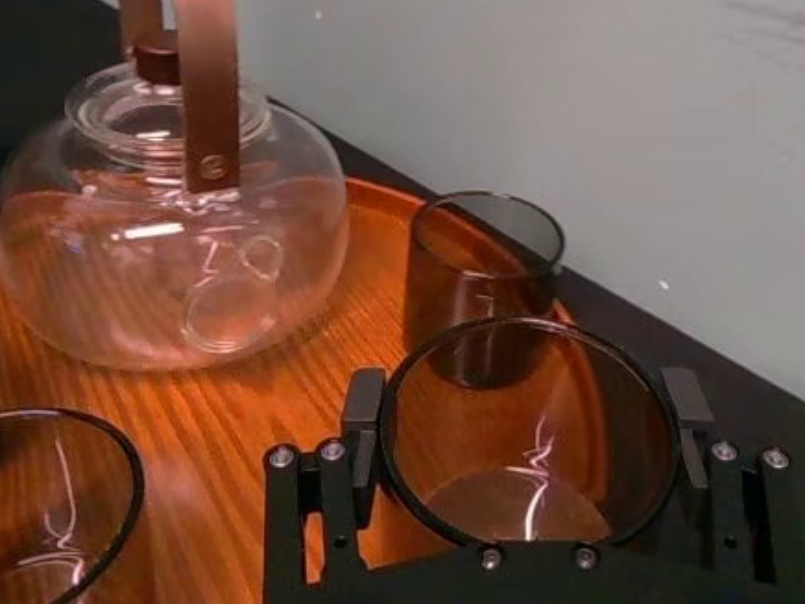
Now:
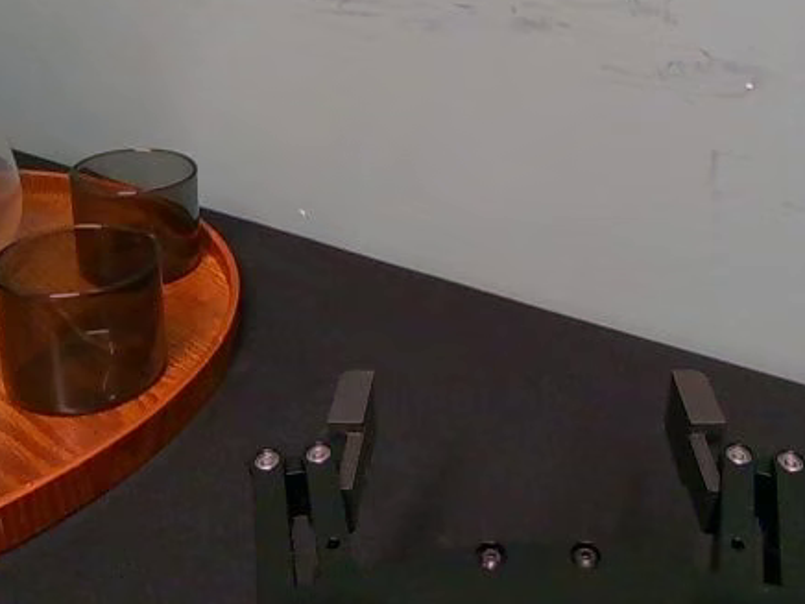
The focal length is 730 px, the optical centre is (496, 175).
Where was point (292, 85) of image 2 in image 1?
[688, 126]
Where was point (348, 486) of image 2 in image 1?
on the gripper
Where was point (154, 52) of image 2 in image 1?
[506, 51]
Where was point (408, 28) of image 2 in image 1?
out of view
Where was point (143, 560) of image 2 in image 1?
out of view
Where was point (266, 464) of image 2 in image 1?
on the gripper
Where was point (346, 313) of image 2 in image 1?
hidden
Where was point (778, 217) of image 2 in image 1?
out of view
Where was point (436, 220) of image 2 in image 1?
out of view
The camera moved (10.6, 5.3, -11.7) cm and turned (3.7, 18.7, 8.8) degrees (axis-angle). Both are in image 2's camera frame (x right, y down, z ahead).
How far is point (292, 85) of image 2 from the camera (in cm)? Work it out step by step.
Match in image 1: (688, 126)
Lens distortion: small
Corrected for the turn = (688, 126) rotated by (-3.7, -18.7, -8.8) degrees = (440, 164)
Parallax in x = 440 - 292 = 148 px
Pixels from centre = 440 - 496 = -56 px
Depth = (focal length * move right - pixels from centre * move ahead) / parallax = (730 * 10.6 - (-56) * (-11.7)) / 148 = (7738 - 655.2) / 148 = 7082.8 / 148 = 47.9 cm
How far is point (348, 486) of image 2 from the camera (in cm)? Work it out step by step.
Match in image 1: it moves with the camera, so can't triangulate
Estimated depth ≈ 14.9 cm
